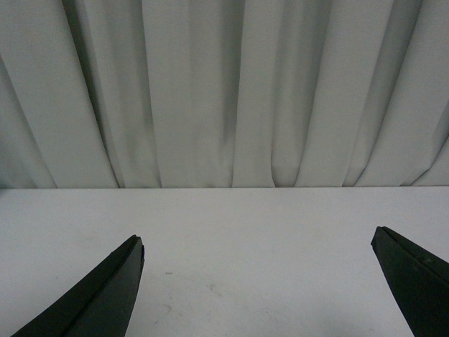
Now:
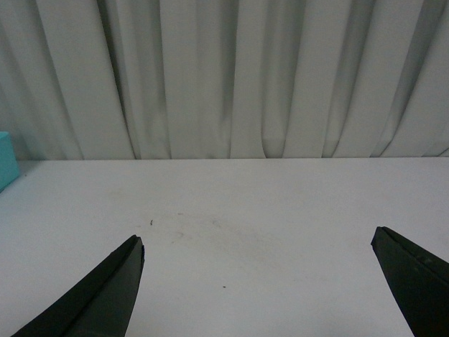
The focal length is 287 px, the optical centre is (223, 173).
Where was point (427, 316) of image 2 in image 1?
on the gripper
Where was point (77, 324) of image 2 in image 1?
on the gripper
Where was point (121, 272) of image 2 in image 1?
on the gripper
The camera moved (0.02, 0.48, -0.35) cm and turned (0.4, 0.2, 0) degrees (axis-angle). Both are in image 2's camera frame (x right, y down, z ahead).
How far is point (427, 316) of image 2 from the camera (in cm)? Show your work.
Match in image 1: it moves with the camera, so can't triangulate
Estimated depth: about 7.7 cm
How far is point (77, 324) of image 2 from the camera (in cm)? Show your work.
Match in image 1: it moves with the camera, so can't triangulate
Estimated depth: about 6.7 cm
